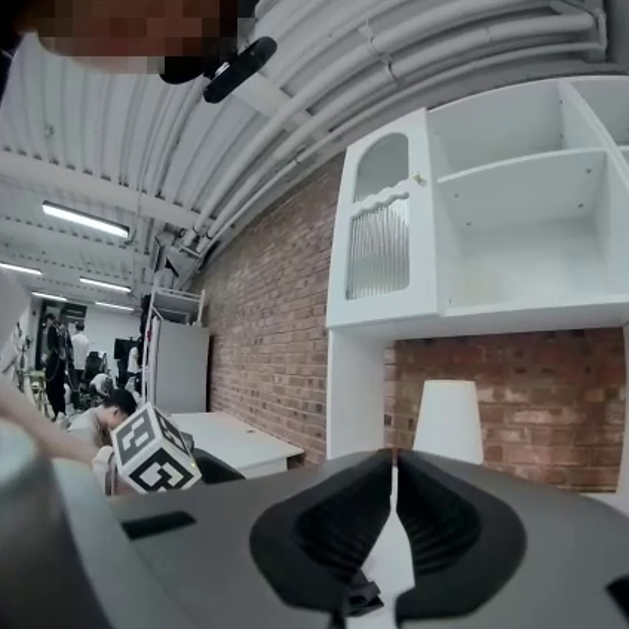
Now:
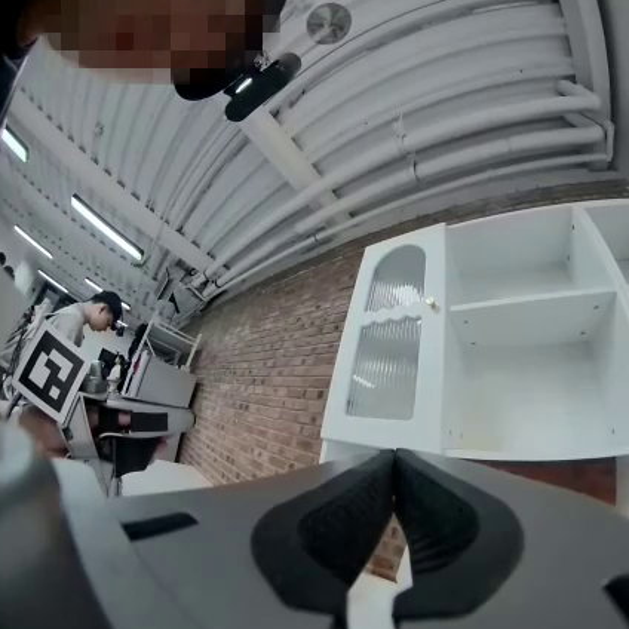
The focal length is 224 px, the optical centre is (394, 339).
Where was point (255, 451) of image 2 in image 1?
[276, 378]
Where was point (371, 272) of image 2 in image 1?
[355, 168]
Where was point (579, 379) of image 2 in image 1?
[580, 253]
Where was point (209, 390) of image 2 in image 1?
[224, 338]
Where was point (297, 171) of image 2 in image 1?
[265, 98]
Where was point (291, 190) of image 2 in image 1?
[263, 118]
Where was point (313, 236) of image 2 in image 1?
[295, 160]
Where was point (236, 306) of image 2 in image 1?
[232, 252]
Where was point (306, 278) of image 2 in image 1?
[295, 204]
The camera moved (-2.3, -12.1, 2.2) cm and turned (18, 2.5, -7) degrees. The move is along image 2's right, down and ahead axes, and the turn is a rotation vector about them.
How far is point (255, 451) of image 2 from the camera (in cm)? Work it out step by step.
Same point in image 1: (276, 378)
Lens distortion: too large to triangulate
Depth ~ 106.1 cm
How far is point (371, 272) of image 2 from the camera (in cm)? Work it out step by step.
Same point in image 1: (355, 168)
Lens distortion: too large to triangulate
Depth ~ 71.2 cm
